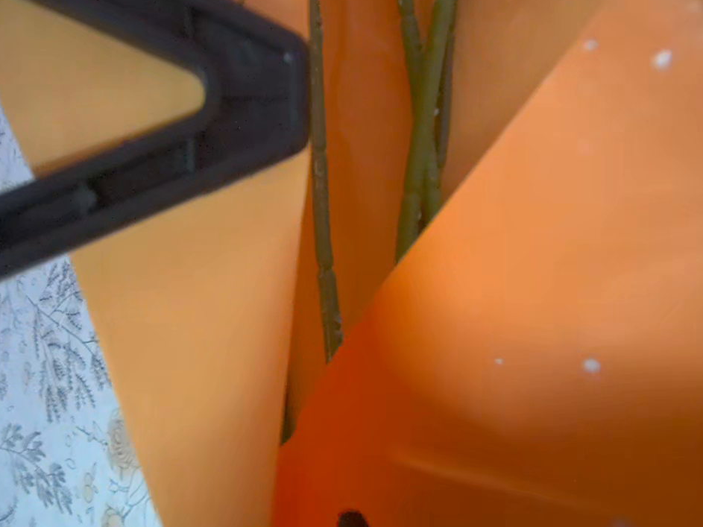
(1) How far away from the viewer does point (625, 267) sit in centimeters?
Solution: 7.3 cm
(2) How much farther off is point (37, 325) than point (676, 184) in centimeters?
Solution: 22.8 cm
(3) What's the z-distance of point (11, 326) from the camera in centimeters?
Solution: 31.9 cm
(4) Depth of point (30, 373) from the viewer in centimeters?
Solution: 29.5 cm
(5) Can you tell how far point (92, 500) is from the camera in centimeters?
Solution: 24.1 cm
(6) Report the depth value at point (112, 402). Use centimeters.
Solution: 24.0 cm
